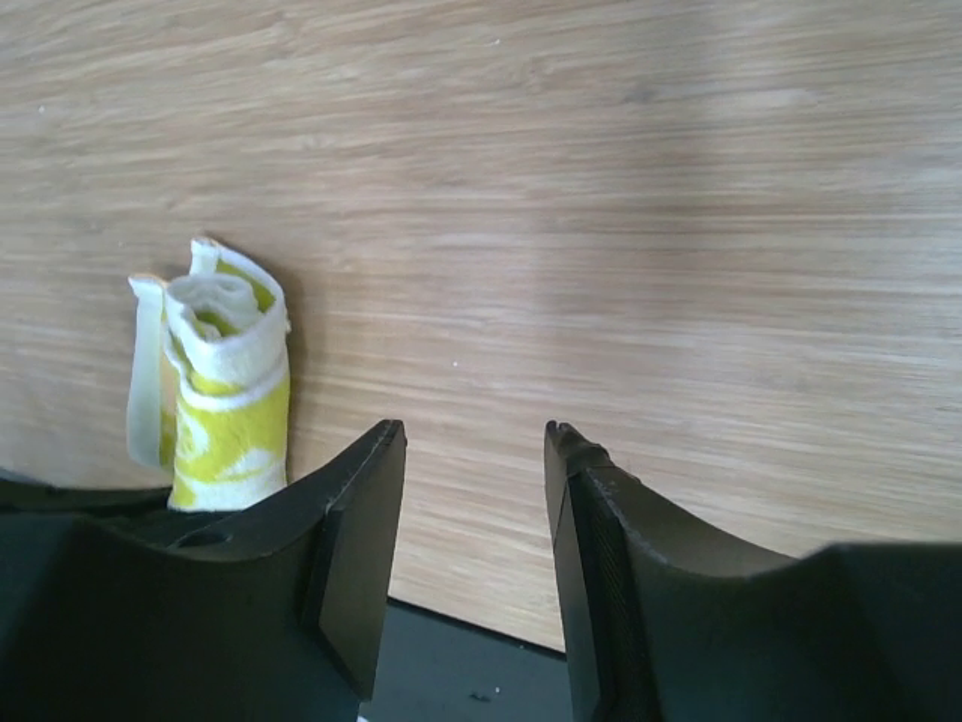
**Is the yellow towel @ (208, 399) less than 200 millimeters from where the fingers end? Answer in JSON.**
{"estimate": true}

